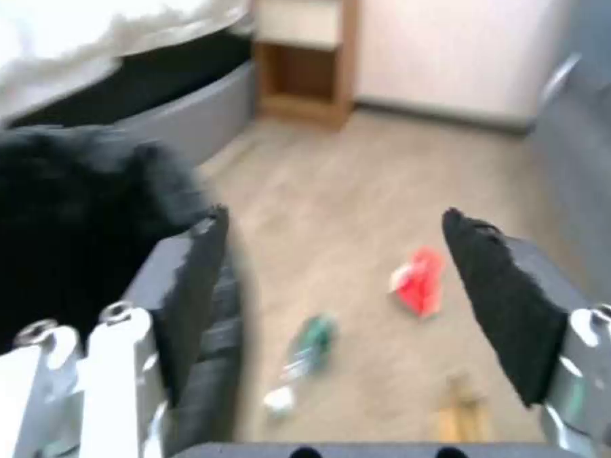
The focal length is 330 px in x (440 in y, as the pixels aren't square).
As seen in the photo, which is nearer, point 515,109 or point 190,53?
point 190,53

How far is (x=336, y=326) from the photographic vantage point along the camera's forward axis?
0.69m

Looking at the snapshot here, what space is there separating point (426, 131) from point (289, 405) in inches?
49.68

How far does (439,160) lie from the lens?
1.30m

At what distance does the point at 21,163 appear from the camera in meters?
0.26

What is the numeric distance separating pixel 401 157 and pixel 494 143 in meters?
0.48

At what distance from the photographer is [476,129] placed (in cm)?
156.4

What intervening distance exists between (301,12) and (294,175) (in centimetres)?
53.7

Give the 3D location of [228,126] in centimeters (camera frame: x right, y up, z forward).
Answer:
(-31.0, 31.4, 134.4)

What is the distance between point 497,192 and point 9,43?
132.2cm

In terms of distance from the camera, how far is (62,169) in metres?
0.27

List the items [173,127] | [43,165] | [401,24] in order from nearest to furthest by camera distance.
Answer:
[43,165]
[173,127]
[401,24]

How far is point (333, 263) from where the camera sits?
83.9cm

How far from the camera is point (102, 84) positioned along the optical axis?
0.86 meters

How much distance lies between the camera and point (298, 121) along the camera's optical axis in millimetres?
1525

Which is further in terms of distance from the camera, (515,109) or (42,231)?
(515,109)

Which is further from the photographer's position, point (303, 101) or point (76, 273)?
point (303, 101)

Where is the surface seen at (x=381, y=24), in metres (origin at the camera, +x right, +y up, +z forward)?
(0.358, 0.723, 1.538)

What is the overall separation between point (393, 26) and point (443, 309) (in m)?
1.16

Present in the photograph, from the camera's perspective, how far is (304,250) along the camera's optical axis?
2.861ft

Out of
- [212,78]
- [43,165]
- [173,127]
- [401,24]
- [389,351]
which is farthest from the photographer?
[401,24]

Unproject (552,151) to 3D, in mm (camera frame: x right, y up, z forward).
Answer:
(846, 199, 1108)

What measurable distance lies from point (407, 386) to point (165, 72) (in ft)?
3.20
